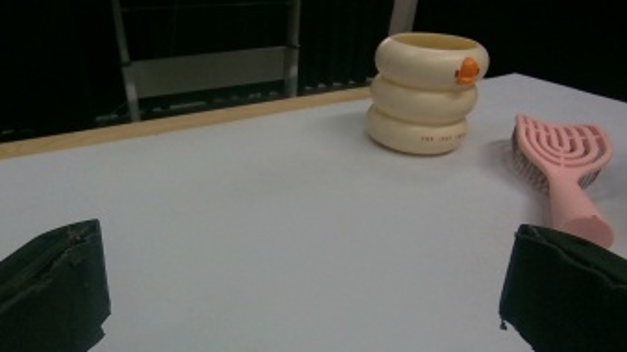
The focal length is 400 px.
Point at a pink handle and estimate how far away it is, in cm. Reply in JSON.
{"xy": [577, 217], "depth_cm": 26.0}
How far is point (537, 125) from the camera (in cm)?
38.1
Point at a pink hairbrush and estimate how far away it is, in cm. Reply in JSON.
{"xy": [561, 152], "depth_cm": 34.5}
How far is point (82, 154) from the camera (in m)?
0.393
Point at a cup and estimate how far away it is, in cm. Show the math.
Position in the image: (431, 63)
Opposite edges: (372, 85), (477, 101)
Size in pixels = sqrt((477 - 372)**2 + (101 - 85)**2) = 106 px
Physical size ~ 9.8 cm
Depth = focal length * physical size / size in pixels = 400 * 9.8 / 106 = 37.0 cm
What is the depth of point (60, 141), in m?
0.454
